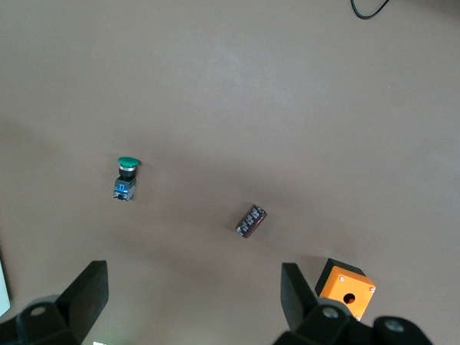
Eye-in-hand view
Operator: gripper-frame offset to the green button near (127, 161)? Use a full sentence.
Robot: In the end effector's own frame, reaching the green button near (127, 161) takes a move of 6.0 inches left, 0.6 inches up and 15.5 inches forward.
